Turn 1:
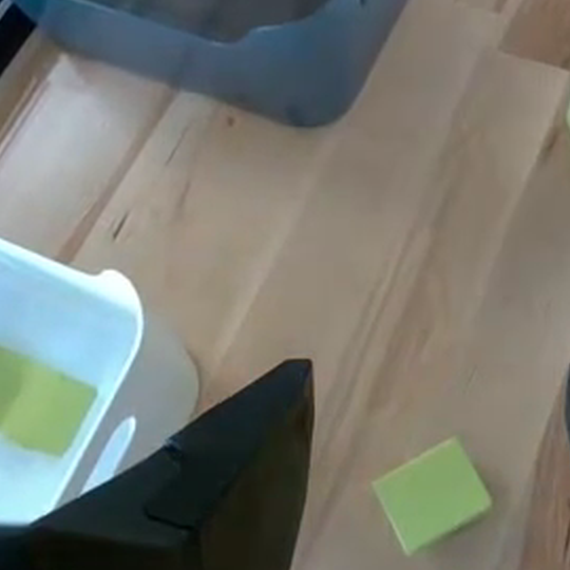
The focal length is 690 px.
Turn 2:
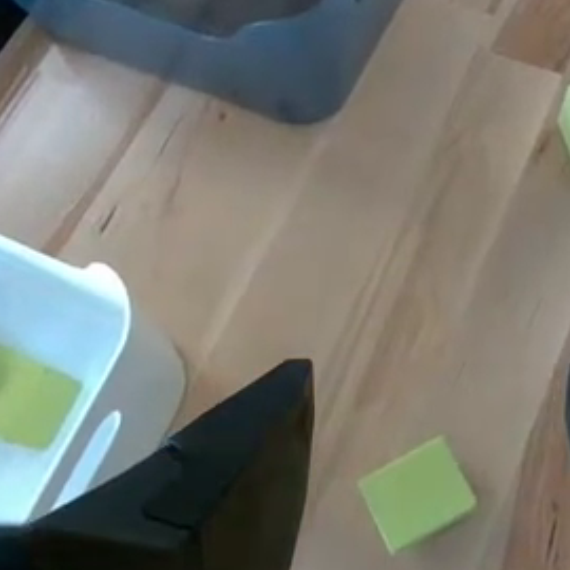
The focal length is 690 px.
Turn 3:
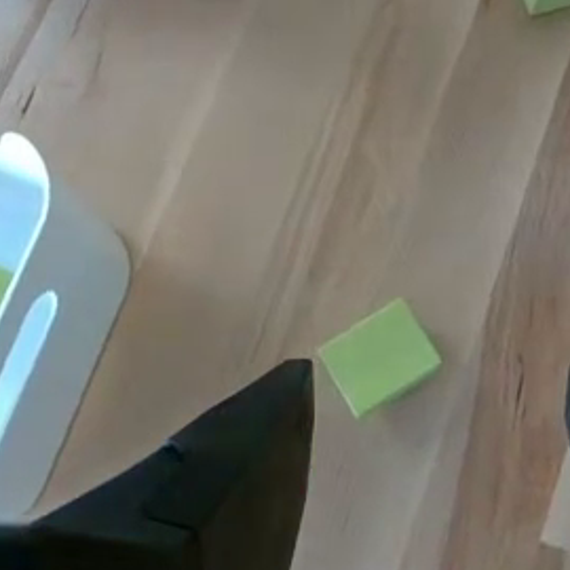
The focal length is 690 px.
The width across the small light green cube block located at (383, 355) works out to 3.6 centimeters.
